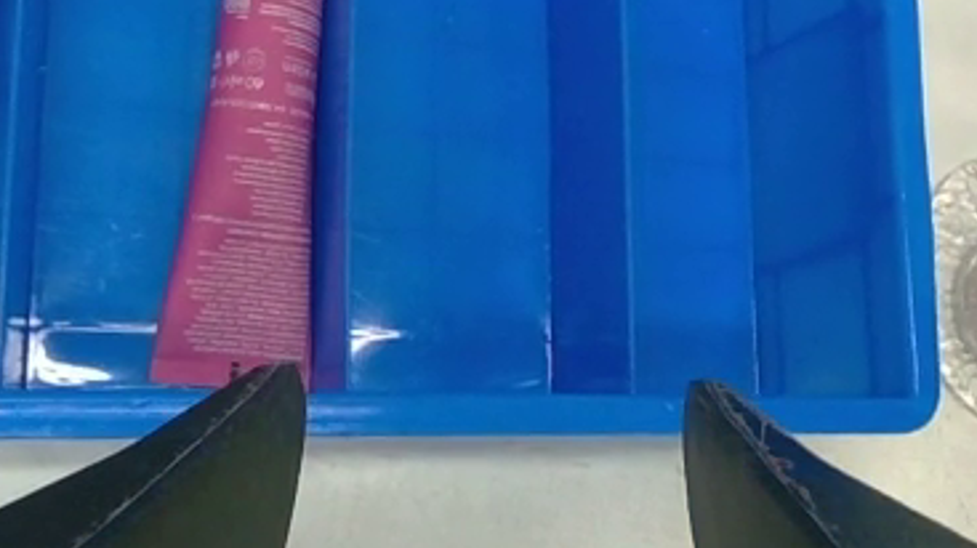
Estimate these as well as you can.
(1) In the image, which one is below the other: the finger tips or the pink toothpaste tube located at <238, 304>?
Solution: the finger tips
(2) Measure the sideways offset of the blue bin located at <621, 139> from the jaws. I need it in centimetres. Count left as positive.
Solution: -3.2
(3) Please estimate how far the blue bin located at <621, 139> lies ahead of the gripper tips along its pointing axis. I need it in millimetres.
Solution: 149
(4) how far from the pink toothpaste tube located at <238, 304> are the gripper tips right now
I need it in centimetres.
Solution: 17.0
